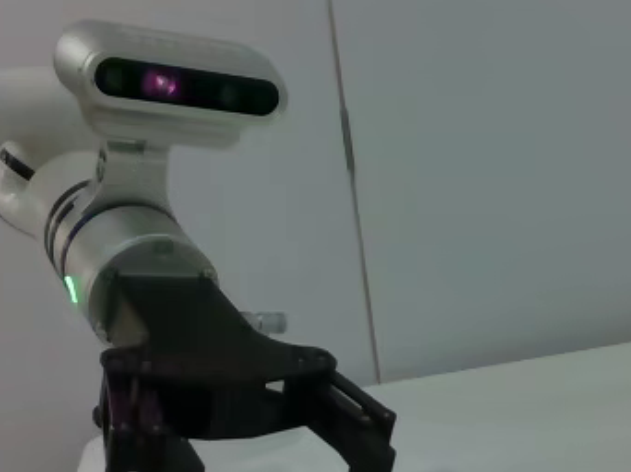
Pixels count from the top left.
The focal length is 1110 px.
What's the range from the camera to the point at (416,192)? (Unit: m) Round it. The camera is 0.78m from the point at (416,192).
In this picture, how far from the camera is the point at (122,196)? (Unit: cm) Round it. 45cm from the camera.
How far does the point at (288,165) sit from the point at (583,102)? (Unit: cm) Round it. I get 21cm.
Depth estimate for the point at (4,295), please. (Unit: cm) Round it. Maybe 76cm.
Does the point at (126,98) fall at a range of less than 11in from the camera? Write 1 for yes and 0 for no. 0
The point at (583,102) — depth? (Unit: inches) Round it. I'd estimate 31in.
